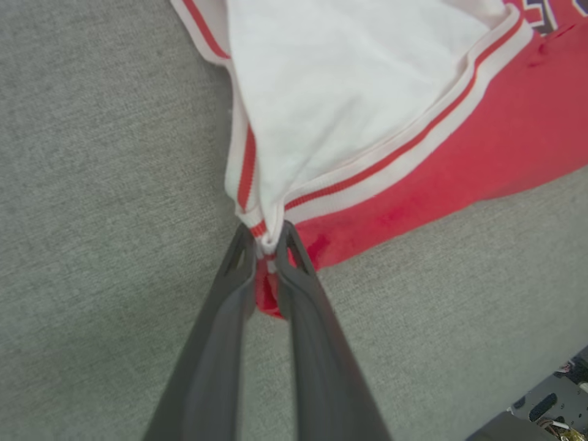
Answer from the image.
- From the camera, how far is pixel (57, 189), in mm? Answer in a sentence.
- The range from the camera to pixel (57, 189) is 99 mm.
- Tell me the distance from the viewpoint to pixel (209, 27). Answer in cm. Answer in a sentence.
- The estimated depth of pixel (209, 27) from the camera is 11.0 cm.
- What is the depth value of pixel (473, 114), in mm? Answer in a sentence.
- In this image, the depth of pixel (473, 114) is roughly 143 mm.
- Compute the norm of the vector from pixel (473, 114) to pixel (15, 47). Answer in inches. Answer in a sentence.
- distance from pixel (473, 114) to pixel (15, 47) is roughly 7.5 in
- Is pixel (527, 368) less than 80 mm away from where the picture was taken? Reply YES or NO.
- NO.
